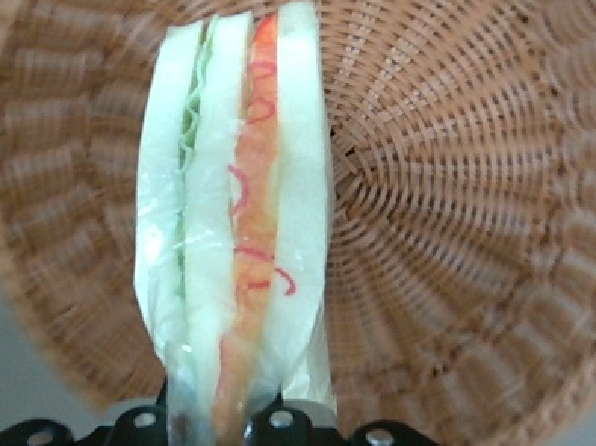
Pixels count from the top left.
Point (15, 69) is 4.5 cm above the table.
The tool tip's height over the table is 13.7 cm.
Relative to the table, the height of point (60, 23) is 3.6 cm.
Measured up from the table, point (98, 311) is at 3.0 cm.
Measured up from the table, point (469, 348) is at 1.9 cm.
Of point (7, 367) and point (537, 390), point (537, 390) is higher.
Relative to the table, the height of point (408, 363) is 1.6 cm.
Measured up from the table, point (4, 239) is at 5.1 cm.
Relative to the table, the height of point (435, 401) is 3.0 cm.
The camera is 28.1 cm above the table.
